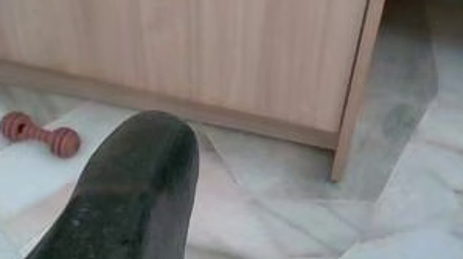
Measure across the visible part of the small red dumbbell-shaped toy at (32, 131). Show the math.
Physical span ≈ 11.0 cm
Edge pixels: (0, 121), (78, 147)
Apparent span = √((78 − 0)² + (147 − 121)²) = 82 px
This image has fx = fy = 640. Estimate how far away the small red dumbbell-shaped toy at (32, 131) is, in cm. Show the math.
Depth = focal length × physical span ÷ apparent span = 640 × 11.0 ÷ 82 = 85.9 cm
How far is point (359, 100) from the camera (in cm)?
76.1
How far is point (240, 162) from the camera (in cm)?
86.5
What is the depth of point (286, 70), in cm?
75.2
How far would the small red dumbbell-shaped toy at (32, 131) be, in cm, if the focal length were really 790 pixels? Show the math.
Depth = focal length × physical span ÷ apparent span = 790 × 11.0 ÷ 82 = 106.0 cm
